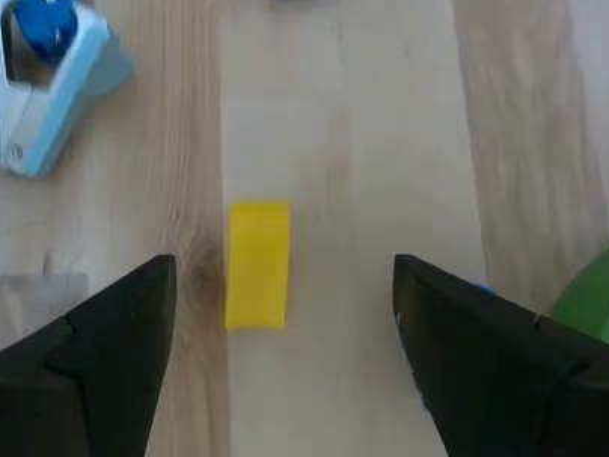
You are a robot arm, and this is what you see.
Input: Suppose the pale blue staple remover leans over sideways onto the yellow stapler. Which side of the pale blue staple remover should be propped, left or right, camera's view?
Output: right
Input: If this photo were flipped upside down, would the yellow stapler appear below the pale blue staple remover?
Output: no
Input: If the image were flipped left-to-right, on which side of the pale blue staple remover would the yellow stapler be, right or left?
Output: left
